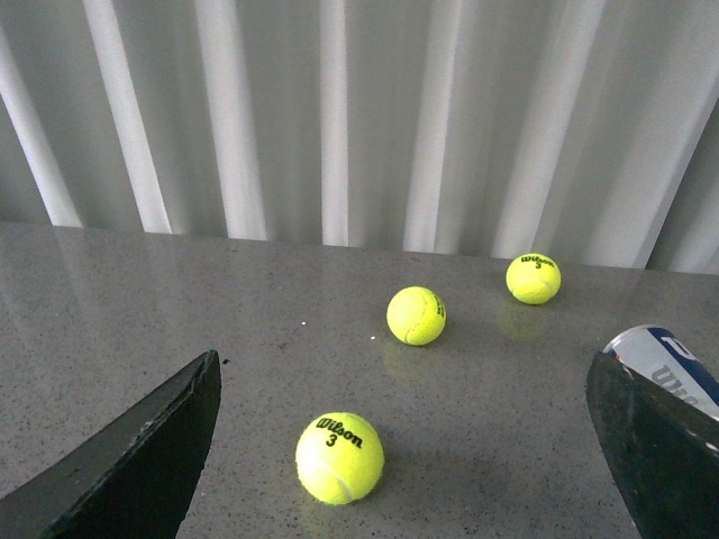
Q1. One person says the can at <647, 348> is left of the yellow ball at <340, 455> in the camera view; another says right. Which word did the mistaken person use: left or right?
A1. left

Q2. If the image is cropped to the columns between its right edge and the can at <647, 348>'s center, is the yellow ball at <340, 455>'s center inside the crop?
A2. no

